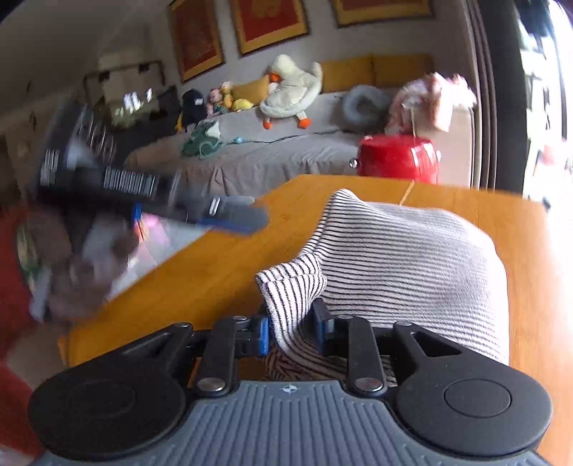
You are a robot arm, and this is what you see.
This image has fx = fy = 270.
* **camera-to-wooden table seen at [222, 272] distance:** 327 mm
